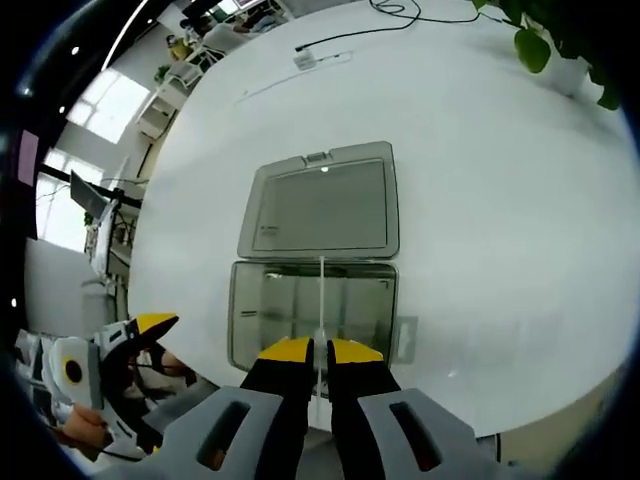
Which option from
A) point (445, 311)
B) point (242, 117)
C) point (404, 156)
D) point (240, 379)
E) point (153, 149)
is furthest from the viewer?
point (153, 149)

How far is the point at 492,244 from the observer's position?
151 mm

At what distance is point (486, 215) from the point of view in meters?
0.158

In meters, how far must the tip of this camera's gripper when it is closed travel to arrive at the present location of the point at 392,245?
0.085

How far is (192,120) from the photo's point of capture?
19.87 inches

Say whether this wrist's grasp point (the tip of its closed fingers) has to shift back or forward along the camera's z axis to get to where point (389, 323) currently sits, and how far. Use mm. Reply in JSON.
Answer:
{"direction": "forward", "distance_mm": 52}

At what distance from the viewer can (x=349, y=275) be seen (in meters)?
0.203

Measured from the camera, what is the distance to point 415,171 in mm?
198

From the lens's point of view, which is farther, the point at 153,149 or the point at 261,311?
the point at 153,149

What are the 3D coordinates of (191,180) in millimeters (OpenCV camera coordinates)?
(-283, -139, 385)

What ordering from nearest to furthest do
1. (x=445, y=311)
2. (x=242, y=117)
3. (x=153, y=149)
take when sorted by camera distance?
(x=445, y=311) < (x=242, y=117) < (x=153, y=149)

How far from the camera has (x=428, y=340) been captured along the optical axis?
16.0cm

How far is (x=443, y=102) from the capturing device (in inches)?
7.70

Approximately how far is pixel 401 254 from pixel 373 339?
8.4 cm

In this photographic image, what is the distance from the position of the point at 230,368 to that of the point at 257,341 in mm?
80

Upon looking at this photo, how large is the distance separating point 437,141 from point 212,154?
0.406 metres

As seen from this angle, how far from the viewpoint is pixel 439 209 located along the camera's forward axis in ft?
0.594

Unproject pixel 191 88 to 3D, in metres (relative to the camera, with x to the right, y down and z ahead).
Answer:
(-2.170, -2.610, 2.306)

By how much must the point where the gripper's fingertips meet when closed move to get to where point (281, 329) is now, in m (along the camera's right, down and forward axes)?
(-0.048, 0.034, 0.096)

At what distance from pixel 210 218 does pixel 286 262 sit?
21.3 centimetres

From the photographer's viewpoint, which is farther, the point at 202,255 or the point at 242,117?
the point at 242,117

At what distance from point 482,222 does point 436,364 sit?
141 millimetres

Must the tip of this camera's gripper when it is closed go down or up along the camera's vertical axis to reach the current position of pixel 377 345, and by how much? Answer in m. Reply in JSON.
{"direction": "down", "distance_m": 0.033}

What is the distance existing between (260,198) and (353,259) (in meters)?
0.143

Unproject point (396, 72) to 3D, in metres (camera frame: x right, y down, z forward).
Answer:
(0.119, -0.270, 0.234)

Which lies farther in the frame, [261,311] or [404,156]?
[261,311]

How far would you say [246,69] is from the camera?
0.451 m
